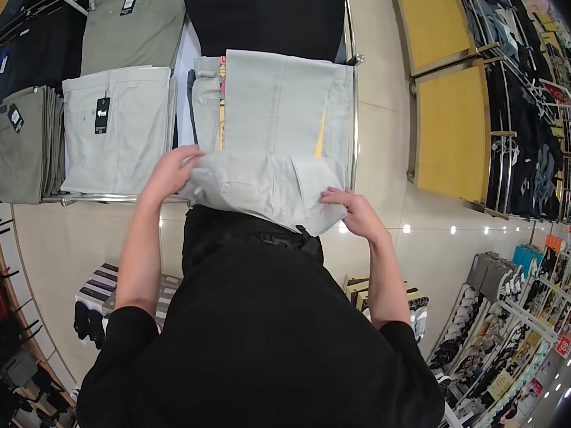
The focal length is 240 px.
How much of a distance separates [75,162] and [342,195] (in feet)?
2.388

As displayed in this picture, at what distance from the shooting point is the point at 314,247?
0.421m

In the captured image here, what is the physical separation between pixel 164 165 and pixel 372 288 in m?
0.451

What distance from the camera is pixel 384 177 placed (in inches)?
54.88

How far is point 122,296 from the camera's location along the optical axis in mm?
298

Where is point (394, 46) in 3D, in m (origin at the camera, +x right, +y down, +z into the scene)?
(0.787, -1.113, 1.188)

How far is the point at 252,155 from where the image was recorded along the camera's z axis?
52.6 cm

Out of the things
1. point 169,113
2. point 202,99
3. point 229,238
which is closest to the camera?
point 229,238

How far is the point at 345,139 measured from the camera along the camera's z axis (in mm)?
562

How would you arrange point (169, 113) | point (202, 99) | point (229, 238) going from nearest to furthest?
point (229, 238), point (202, 99), point (169, 113)

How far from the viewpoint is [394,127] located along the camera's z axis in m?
1.339

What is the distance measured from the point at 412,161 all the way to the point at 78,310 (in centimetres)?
216.9

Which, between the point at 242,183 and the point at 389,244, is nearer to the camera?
the point at 389,244

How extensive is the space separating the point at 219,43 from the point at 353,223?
452 mm

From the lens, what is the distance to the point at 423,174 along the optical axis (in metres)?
1.220

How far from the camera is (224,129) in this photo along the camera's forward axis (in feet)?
1.647

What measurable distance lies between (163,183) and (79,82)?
49.1cm

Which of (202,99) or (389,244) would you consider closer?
(389,244)

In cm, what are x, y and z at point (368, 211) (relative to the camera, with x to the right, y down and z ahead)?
(15.8, -0.4, 43.1)

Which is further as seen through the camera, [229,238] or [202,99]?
[202,99]

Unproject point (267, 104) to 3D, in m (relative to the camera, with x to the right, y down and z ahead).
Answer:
(-0.034, -0.238, 0.477)

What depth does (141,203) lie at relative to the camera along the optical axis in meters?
0.340

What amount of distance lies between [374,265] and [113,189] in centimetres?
65.7
